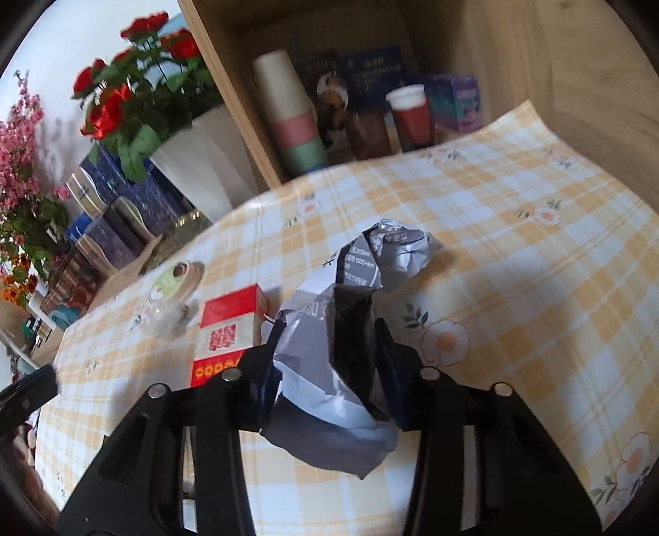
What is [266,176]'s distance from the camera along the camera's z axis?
32.6 cm

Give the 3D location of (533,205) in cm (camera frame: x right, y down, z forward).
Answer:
(20.0, -5.7, 18.4)

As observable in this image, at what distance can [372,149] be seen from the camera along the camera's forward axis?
387mm

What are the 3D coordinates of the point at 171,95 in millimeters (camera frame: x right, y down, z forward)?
(-208, -222, 230)

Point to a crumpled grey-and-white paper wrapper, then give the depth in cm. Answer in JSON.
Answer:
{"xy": [330, 363], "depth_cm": 7.8}

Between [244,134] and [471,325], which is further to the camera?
[244,134]

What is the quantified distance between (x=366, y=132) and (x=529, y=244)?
30.9cm

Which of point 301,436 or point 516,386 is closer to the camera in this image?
point 301,436

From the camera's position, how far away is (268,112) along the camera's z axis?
0.995 feet

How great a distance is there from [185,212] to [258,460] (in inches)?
24.87

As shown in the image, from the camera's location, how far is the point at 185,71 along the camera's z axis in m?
0.223

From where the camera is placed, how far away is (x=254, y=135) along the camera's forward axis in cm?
28.5

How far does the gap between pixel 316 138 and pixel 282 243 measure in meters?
0.189

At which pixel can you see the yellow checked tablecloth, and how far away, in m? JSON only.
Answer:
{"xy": [515, 268], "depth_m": 0.151}

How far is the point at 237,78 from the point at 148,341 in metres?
0.348

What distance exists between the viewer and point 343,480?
9.8 cm

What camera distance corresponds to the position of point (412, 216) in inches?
8.99

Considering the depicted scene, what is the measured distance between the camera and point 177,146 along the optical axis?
0.902ft

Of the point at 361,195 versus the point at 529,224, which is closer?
the point at 529,224
